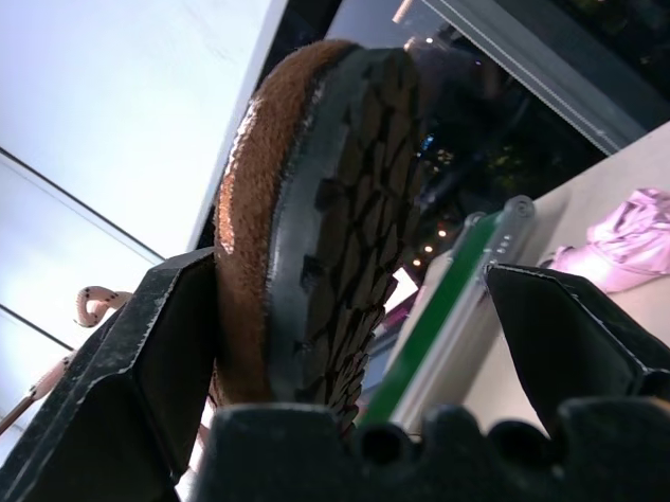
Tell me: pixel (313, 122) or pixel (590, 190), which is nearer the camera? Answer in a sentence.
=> Pixel (313, 122) is nearer the lens.
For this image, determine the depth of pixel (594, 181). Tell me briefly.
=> Close to 54.0 cm.
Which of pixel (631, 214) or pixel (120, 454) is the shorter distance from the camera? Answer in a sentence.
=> Pixel (120, 454) is in front.
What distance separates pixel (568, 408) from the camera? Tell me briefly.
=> 5.3 cm or so.
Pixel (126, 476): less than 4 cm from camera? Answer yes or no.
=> No
